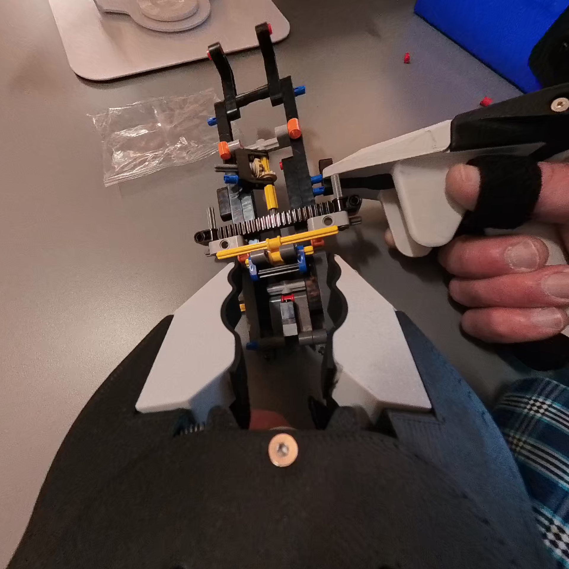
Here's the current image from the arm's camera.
3D dist the point at x=232, y=238 to the point at x=561, y=466 (inches): 7
the point at x=70, y=351 camera depth (inches): 6
closest between the point at x=489, y=375 and the point at x=561, y=466: point at x=561, y=466
the point at x=288, y=117 depth value (inches): 6
the point at x=558, y=379 depth value (inches): 5
shallower of the point at x=379, y=428 and the point at x=232, y=238: point at x=379, y=428
